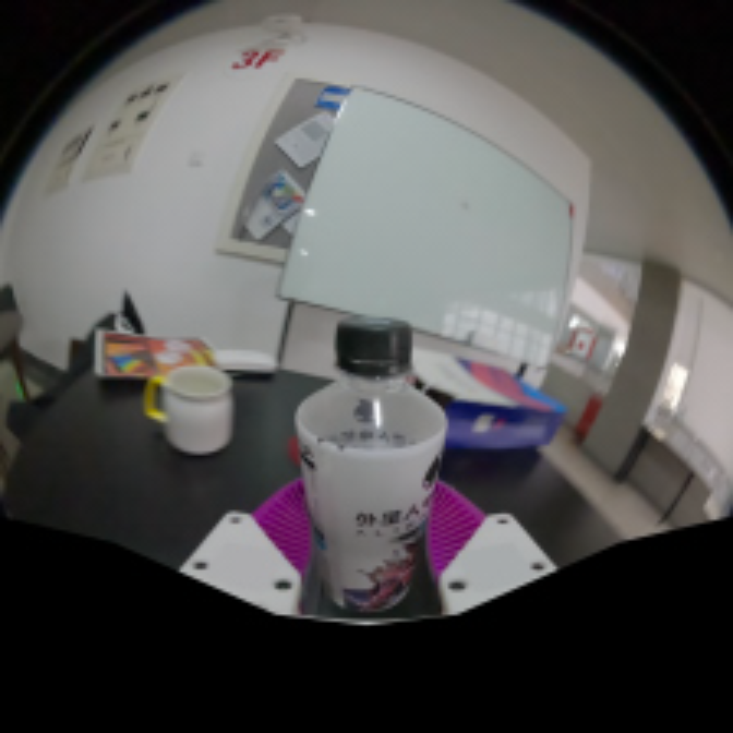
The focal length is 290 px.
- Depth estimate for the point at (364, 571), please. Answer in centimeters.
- 11.1 centimeters.
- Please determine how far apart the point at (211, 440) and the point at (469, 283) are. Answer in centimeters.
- 95.8 centimeters.
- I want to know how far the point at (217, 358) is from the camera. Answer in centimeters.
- 50.3 centimeters.
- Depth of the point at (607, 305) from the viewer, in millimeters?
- 3124 millimeters.
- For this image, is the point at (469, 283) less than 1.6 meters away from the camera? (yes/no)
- Yes.
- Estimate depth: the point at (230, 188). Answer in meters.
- 1.011 meters.
